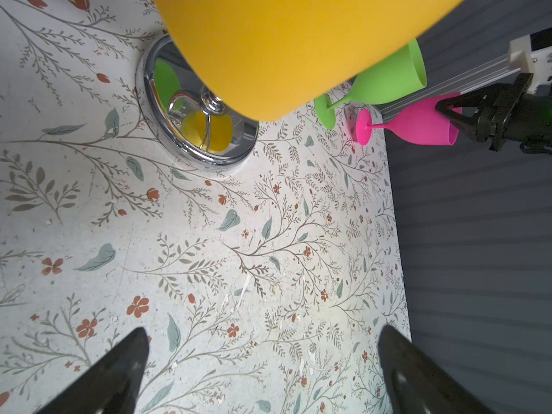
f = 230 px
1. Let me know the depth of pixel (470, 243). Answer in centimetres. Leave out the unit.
62.0
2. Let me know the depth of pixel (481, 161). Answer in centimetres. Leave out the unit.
62.6
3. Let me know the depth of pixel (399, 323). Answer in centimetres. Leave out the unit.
57.9
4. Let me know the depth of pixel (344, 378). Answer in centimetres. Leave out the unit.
38.6
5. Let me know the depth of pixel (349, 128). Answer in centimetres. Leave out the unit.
55.4
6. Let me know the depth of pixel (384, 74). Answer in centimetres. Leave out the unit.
37.0
